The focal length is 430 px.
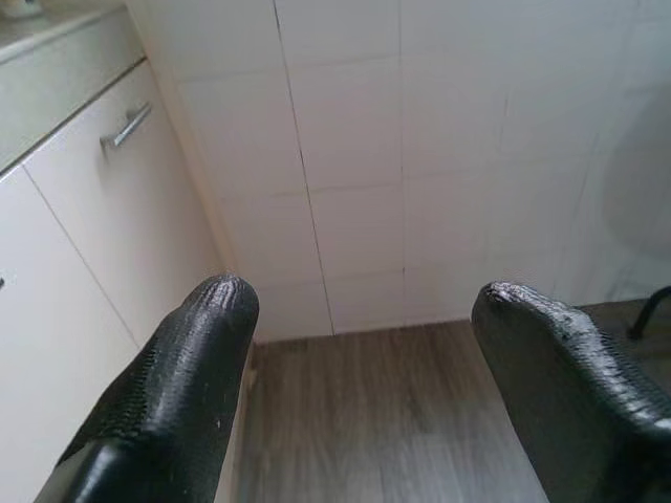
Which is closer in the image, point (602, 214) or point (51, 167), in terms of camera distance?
point (51, 167)

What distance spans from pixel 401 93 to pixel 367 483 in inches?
29.74

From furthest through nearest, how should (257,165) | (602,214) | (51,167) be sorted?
(602,214), (257,165), (51,167)

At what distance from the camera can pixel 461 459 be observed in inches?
34.02

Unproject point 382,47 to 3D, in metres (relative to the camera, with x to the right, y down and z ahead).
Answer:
(0.065, -0.338, 0.707)

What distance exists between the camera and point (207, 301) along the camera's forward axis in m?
0.08

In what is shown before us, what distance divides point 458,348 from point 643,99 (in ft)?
2.16

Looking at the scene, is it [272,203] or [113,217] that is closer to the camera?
[113,217]

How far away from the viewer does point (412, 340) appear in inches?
43.61

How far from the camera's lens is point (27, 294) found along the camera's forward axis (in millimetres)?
372

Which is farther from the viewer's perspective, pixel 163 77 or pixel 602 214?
pixel 602 214

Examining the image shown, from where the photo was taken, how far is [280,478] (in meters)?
0.87

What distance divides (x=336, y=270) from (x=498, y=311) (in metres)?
0.91

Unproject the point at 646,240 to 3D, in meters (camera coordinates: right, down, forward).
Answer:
(0.718, -0.022, 1.003)

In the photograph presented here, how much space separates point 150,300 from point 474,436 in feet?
2.32

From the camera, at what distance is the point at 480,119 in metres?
0.80

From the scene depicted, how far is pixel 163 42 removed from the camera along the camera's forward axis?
26.66 inches

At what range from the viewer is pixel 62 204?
0.43 meters

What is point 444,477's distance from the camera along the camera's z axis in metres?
0.84

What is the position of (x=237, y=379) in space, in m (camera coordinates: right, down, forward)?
(-0.022, 0.028, 0.090)

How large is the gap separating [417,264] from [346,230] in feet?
0.66

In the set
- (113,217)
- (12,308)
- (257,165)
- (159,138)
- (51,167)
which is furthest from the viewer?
(257,165)

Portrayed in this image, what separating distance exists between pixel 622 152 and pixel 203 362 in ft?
3.30
